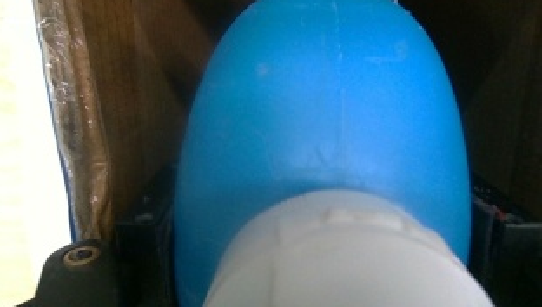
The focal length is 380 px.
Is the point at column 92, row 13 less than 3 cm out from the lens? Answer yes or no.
No

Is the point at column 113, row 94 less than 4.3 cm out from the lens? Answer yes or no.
No

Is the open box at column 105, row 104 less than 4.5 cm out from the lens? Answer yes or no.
No

